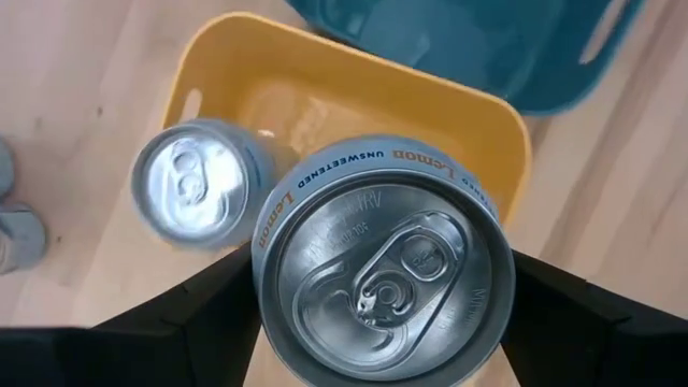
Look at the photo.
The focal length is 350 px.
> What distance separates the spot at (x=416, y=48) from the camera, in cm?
26.4 cm.
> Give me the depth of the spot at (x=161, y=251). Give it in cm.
28.6 cm.
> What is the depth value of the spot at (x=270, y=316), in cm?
7.8 cm.
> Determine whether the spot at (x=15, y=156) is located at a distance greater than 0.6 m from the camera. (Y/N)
N.
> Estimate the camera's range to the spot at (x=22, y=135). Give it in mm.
283 mm.
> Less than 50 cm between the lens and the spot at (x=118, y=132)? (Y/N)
Y.
